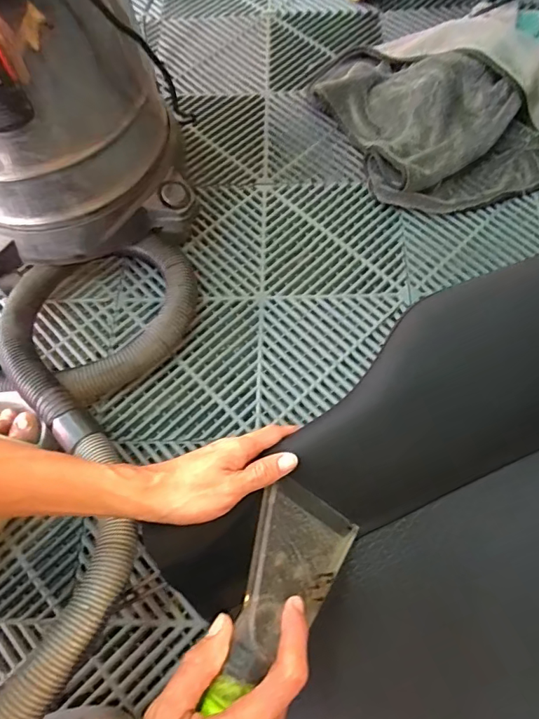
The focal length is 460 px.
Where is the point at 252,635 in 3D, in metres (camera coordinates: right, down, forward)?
(-0.011, 0.179, 0.291)

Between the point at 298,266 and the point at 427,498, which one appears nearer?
the point at 427,498

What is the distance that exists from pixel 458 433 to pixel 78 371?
0.434m

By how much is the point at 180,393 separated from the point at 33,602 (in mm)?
280

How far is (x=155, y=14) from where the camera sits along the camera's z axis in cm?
91.2

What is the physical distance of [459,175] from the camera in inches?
27.26

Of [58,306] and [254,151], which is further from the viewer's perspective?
[254,151]

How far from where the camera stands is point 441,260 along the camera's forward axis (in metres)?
0.644

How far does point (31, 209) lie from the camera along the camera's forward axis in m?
0.562

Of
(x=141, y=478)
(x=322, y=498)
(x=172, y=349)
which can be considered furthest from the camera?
(x=172, y=349)

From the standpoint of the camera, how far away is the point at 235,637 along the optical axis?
0.967 ft

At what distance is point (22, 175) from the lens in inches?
20.44

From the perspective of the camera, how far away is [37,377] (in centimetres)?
52.5

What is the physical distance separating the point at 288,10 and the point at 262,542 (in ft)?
3.097

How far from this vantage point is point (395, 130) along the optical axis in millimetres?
715

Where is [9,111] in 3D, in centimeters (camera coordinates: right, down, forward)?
(-23.4, -22.2, 44.0)

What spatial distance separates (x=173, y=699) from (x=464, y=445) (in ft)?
0.993

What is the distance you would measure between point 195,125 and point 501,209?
488mm

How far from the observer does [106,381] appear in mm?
577

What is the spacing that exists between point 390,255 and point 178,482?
0.447 metres

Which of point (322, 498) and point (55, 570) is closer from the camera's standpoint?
point (322, 498)

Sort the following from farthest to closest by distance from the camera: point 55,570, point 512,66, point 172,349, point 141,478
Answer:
point 512,66 > point 172,349 > point 55,570 > point 141,478

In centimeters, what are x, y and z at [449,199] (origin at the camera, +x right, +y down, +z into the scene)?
(25.9, -22.9, 67.4)
